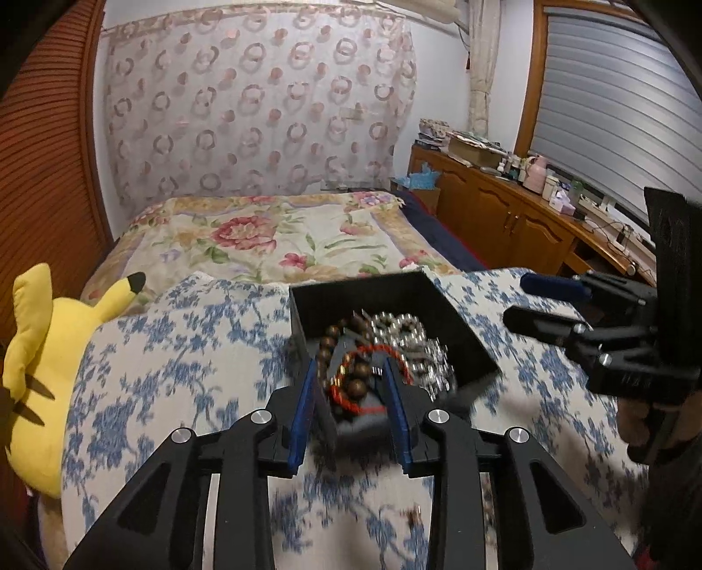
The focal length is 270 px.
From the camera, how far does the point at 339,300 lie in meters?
0.237

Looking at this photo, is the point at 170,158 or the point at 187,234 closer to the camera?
the point at 187,234

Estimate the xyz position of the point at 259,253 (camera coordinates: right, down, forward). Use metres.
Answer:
(-0.304, -0.151, 0.854)

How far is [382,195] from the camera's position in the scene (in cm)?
138.5

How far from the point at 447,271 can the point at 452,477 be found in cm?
89.5

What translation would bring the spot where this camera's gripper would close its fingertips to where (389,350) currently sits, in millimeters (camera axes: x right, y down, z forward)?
(31, 6, 77)

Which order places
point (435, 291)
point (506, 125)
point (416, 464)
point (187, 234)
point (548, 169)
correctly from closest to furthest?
1. point (416, 464)
2. point (435, 291)
3. point (187, 234)
4. point (548, 169)
5. point (506, 125)

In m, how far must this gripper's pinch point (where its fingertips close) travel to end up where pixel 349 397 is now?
0.065

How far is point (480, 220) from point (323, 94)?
54.52 inches

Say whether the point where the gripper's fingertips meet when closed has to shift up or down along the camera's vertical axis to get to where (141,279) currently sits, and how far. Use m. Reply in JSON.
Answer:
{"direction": "up", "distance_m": 0.077}

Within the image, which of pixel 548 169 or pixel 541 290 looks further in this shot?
pixel 548 169

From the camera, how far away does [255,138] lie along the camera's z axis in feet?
5.123

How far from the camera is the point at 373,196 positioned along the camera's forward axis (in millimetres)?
1352

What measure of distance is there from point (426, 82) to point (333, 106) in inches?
32.53

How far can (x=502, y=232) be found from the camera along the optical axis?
4.436ft

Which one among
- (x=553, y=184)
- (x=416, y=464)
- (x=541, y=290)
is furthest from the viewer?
(x=553, y=184)

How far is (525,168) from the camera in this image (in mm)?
1314

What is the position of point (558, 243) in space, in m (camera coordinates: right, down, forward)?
(1.024, -0.272, 1.023)

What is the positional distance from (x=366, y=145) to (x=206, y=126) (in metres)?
1.197

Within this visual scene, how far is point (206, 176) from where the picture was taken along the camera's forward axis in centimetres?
159.1

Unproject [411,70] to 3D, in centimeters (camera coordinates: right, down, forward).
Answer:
(47.3, -176.5, 149.5)

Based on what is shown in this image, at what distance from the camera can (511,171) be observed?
1.468 meters

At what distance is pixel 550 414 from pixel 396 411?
233mm

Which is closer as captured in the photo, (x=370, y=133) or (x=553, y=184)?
(x=553, y=184)

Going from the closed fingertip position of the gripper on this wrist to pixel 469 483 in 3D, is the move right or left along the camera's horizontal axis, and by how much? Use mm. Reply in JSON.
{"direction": "right", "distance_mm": 29}

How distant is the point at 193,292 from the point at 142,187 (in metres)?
1.646

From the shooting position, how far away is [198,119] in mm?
1304
